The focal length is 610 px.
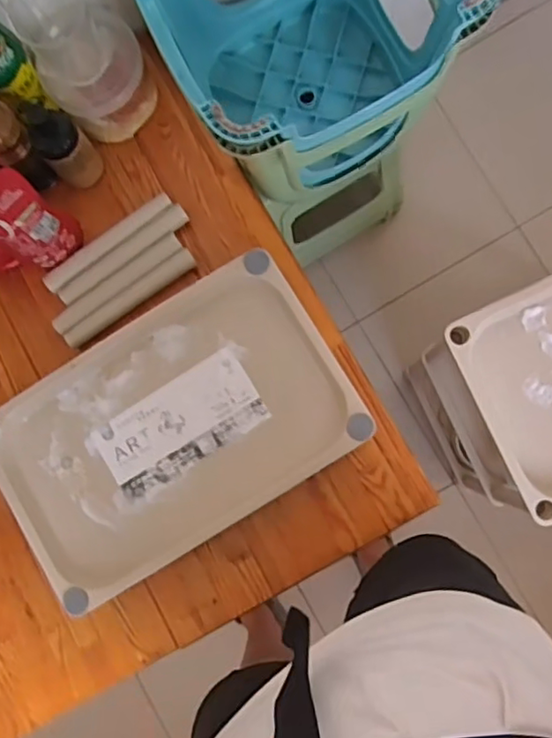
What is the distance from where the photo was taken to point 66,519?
2.566 ft

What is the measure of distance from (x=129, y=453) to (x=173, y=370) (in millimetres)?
122

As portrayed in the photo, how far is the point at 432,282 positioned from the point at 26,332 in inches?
33.90

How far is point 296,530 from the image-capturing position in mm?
776

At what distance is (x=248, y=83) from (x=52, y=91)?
0.306 metres

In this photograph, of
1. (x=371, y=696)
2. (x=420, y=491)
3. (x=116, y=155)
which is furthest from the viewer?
(x=116, y=155)

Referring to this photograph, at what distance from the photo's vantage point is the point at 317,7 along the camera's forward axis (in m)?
0.959

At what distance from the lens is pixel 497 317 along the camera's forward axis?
802mm

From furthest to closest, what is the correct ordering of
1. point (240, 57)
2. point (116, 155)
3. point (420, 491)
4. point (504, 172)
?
point (504, 172), point (240, 57), point (116, 155), point (420, 491)

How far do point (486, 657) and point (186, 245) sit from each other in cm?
63.3

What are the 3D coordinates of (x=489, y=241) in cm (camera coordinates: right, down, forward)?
(46.4, -27.6, 132.7)

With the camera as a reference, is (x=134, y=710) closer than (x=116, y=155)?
No

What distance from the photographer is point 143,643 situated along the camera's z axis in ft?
2.560

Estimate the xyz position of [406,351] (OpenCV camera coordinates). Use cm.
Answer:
(28.4, -3.7, 132.7)

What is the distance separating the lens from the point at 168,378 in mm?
805

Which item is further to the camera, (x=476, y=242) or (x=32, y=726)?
(x=476, y=242)

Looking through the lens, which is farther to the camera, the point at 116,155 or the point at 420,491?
the point at 116,155

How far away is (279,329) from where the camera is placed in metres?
0.774

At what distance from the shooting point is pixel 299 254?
48.65 inches

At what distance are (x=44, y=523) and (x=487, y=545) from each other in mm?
884

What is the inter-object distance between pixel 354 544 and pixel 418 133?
3.074ft

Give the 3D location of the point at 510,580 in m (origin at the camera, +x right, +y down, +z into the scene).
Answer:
(0.476, 0.428, 1.210)

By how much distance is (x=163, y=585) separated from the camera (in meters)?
0.784
